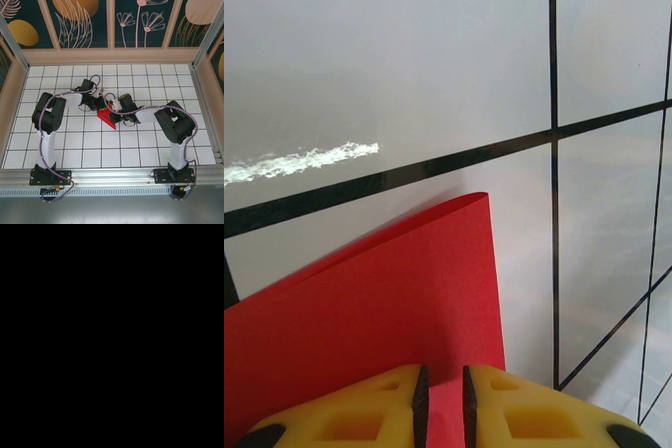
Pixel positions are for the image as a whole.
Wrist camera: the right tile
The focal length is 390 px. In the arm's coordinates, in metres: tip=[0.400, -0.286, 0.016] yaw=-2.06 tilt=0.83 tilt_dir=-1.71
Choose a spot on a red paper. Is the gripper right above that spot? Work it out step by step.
Red paper: at (372, 307)
Spot straight below the gripper: (435, 376)
Offset right in the image ≈ -0.018 m
Offset up in the image ≈ 0.023 m
Image right, in the arm's axes = (cos(yaw), sin(yaw)) = (cos(-2.06), sin(-2.06)) = (-0.470, -0.883)
Image up, in the arm's axes = (-sin(yaw), cos(yaw)) = (0.883, -0.470)
Move = offset right × image right + offset up × image up = -0.018 × (-0.470, -0.883) + 0.023 × (0.883, -0.470) = (0.029, 0.005) m
Goal = tip + move = (0.400, -0.286) + (0.029, 0.005) = (0.429, -0.281) m
Distance to move = √(0.029² + 0.005²) = 0.029 m
Lined up (within 0.02 m)? 0.029 ≥ 0.02, so no
